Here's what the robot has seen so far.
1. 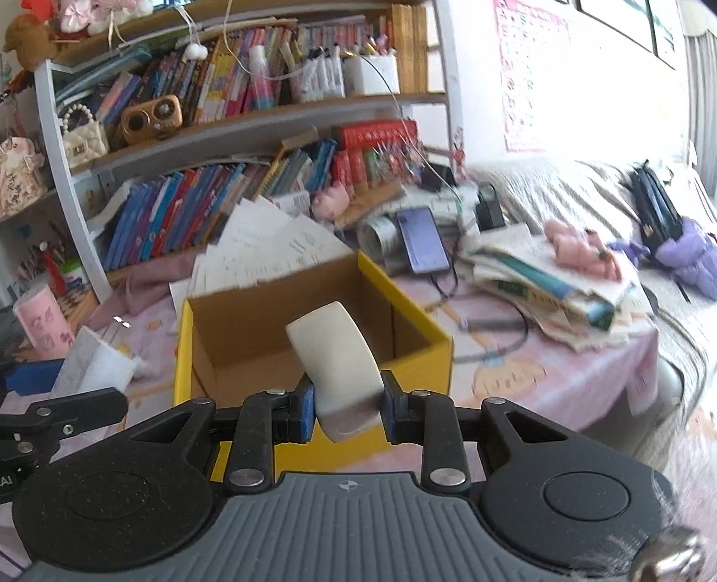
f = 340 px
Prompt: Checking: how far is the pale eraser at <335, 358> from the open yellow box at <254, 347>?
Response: ~363 mm

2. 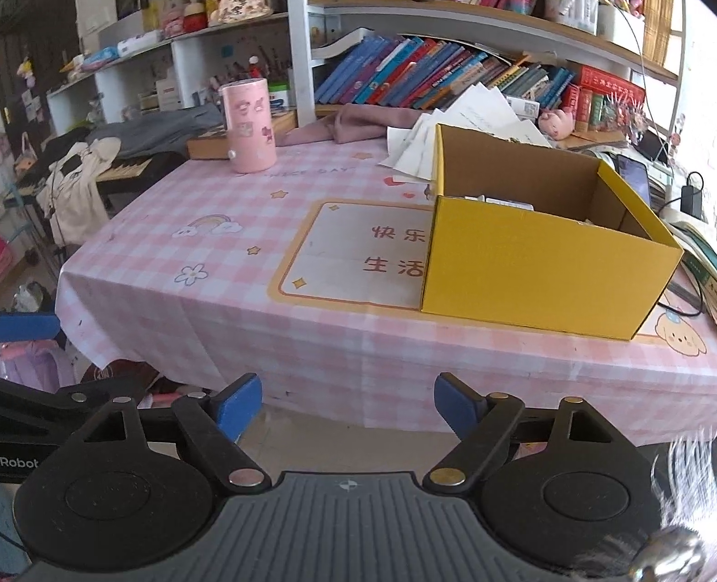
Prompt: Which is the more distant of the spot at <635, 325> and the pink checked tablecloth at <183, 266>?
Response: the pink checked tablecloth at <183, 266>

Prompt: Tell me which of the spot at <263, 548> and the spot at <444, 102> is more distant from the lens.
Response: the spot at <444, 102>

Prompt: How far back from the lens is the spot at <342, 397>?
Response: ~380 mm

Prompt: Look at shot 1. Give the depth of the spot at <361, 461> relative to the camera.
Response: ~312 mm

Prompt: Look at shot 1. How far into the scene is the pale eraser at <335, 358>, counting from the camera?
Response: ~126 mm

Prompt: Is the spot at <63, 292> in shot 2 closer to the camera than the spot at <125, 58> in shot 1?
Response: yep

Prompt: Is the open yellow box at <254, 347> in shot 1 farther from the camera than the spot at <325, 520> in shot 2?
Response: yep

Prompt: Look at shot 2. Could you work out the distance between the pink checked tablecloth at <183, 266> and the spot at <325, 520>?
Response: ~385 mm

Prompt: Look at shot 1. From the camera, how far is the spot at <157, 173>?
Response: ~817 mm

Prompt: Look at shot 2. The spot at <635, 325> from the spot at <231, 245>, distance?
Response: ~464 mm

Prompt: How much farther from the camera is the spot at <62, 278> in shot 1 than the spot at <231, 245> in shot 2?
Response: 255 mm

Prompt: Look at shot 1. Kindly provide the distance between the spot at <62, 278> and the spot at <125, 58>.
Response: ~575 mm

